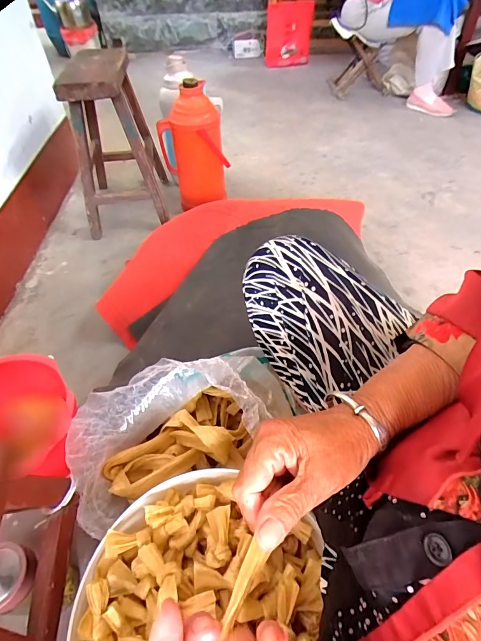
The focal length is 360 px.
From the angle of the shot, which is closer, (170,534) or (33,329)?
(170,534)

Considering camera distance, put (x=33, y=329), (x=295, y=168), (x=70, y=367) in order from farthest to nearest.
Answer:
(x=295, y=168) → (x=33, y=329) → (x=70, y=367)

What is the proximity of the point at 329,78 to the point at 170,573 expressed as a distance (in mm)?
2641

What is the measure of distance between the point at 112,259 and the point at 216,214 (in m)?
0.443

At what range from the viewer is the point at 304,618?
34.5cm

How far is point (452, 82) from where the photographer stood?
1.948 meters

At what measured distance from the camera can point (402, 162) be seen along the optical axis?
1.497 metres

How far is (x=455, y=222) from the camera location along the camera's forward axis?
3.949 ft

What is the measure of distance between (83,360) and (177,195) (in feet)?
2.457

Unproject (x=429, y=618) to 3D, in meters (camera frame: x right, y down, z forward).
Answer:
(0.096, 0.151, 0.183)

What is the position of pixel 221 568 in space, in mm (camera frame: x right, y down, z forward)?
(-18, 242, 351)

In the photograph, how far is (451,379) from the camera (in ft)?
0.877

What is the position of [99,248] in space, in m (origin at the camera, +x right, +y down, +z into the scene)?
(-0.452, -0.230, 1.156)

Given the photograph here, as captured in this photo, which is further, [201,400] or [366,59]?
[366,59]

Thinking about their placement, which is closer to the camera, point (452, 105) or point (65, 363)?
point (65, 363)

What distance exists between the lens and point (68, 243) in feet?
3.845

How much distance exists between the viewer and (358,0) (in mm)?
1969

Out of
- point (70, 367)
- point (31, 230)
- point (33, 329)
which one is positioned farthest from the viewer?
point (31, 230)

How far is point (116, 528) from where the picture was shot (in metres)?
0.386

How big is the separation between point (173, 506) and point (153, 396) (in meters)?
0.157

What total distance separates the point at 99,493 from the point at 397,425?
421mm

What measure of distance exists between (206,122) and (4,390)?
87.7 cm

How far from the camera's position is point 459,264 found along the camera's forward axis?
1.049 m
